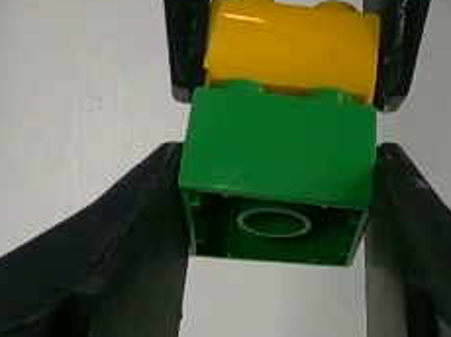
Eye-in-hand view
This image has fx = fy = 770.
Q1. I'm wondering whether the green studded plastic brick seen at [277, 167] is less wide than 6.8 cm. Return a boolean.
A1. True

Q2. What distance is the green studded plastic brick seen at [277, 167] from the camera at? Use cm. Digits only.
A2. 12.8

